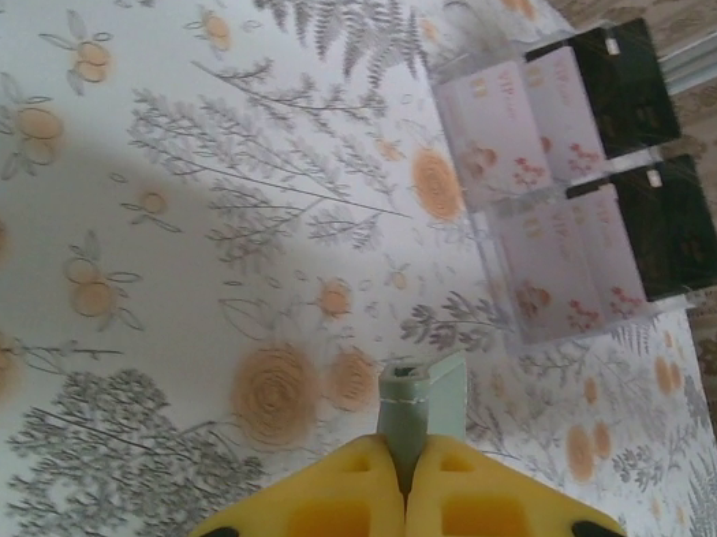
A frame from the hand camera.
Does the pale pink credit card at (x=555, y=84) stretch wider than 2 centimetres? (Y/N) Y
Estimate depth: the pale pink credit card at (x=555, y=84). 0.350 metres.
